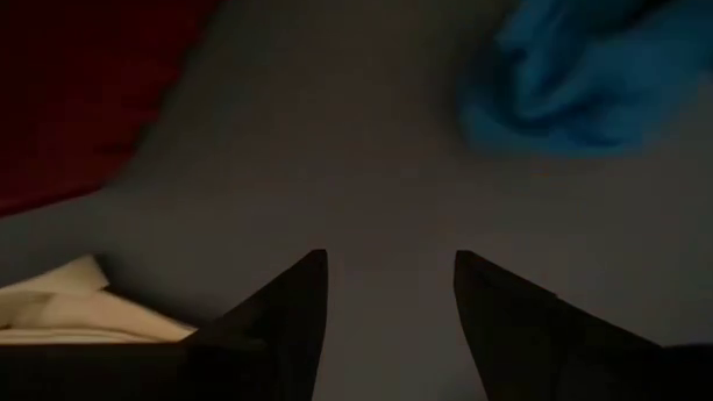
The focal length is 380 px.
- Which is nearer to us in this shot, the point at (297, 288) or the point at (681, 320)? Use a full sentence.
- Looking at the point at (297, 288) and the point at (681, 320), what sits nearer the lens is the point at (297, 288).
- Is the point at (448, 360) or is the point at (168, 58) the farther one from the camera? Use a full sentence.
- Checking the point at (448, 360) against the point at (168, 58), the farther from the camera turns out to be the point at (448, 360).
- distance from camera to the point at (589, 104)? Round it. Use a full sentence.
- The point at (589, 104) has a depth from the camera of 18 centimetres.
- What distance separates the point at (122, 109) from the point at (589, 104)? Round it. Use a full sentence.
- The vector from the point at (122, 109) to the point at (589, 104) has a length of 25 centimetres.
